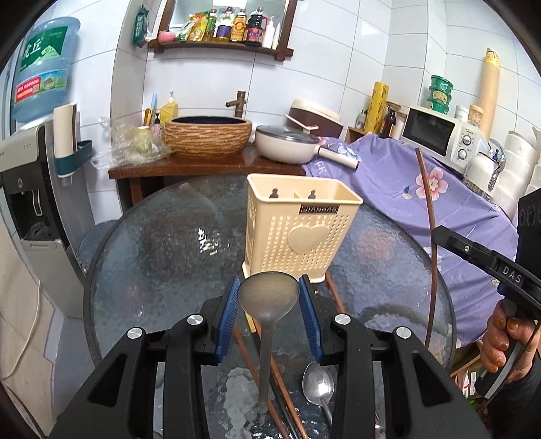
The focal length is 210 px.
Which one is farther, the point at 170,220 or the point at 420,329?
the point at 170,220

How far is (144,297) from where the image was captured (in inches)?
9.81

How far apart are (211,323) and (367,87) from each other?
5.140ft

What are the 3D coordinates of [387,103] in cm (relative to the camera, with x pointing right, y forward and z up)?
(72.5, 96.5, 76.4)

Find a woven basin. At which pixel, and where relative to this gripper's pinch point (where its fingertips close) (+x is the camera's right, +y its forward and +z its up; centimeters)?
[208, 137], offset (-22.2, 54.3, 35.8)

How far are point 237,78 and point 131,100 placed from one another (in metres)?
0.563

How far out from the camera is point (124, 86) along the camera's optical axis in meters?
0.551

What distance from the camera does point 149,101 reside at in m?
0.826

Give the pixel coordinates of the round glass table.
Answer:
[162, 257]

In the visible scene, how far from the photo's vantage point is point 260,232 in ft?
0.775

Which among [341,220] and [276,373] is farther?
[341,220]

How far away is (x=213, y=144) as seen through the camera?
700 mm

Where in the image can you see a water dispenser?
[27, 189]

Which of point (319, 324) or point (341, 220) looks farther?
point (341, 220)

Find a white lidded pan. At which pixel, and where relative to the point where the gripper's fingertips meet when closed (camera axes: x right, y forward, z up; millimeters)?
(287, 144), offset (68, 624, 356)

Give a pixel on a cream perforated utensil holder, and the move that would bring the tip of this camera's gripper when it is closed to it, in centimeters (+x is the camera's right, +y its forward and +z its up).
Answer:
(298, 230), offset (3.3, 11.7, 3.1)

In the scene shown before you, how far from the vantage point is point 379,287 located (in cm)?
34.0

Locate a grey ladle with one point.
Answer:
(269, 297)

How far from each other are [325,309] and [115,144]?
859 mm

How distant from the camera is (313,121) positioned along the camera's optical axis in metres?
0.909

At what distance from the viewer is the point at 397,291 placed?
13.12 inches

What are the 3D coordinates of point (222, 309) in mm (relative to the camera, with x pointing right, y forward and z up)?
(-22, 90, -38)

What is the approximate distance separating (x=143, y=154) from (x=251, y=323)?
2.462 feet
